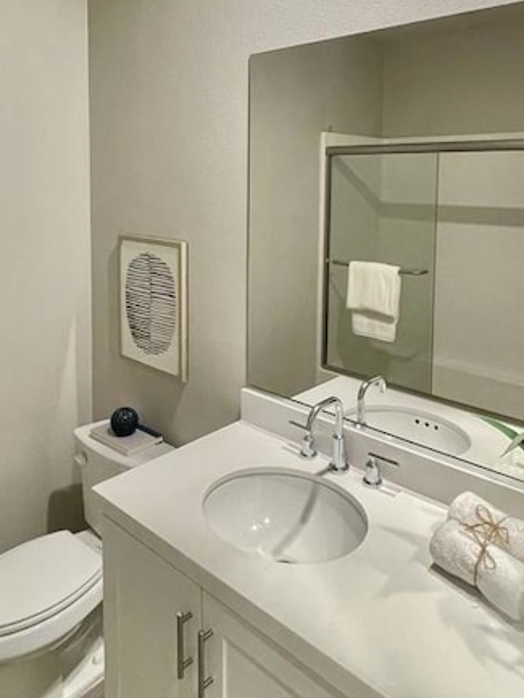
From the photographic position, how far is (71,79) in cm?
197

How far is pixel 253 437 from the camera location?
172 cm

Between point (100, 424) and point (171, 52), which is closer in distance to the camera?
point (171, 52)

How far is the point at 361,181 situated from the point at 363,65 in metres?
0.29

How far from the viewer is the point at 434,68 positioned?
3.93 feet

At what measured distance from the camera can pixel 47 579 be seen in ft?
5.92

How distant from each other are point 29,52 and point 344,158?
1245mm

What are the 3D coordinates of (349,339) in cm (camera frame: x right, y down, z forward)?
(24, -4, 159)

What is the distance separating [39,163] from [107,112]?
311 mm

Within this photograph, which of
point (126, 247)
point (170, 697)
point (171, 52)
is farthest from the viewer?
point (126, 247)

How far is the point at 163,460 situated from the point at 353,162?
91cm

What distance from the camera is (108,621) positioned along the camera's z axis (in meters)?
1.47

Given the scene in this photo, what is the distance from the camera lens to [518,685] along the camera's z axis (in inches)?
37.3

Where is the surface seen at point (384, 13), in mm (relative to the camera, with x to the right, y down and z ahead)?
(295, -803, 1214)

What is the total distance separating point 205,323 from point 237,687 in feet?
3.20

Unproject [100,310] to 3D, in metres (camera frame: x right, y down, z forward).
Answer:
(-0.64, -0.18, 2.27)

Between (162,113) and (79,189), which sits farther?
(79,189)

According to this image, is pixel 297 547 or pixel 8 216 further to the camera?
pixel 8 216

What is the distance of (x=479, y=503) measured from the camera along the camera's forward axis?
118cm

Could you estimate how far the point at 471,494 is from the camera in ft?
4.05

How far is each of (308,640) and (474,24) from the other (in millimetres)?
1208

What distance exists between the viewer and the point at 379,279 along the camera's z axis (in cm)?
148

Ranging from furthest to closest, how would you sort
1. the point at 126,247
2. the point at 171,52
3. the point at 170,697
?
the point at 126,247, the point at 171,52, the point at 170,697
